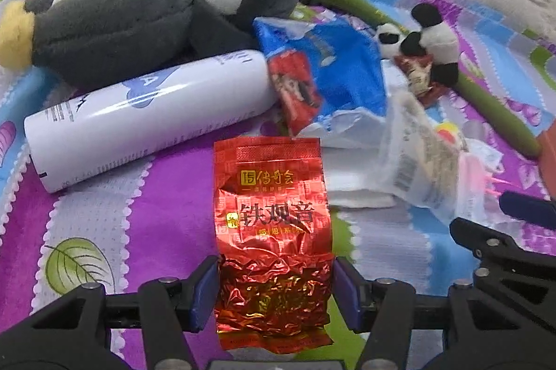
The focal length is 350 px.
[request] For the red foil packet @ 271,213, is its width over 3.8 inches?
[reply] No.
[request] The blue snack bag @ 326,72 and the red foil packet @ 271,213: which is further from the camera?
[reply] My answer is the blue snack bag.
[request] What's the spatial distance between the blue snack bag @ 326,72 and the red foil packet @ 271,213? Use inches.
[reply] 7.2 inches or so.
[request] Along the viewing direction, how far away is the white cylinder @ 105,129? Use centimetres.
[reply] About 21.7 centimetres from the camera.
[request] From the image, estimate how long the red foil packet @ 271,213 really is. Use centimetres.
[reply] Best guess, 10.0 centimetres.
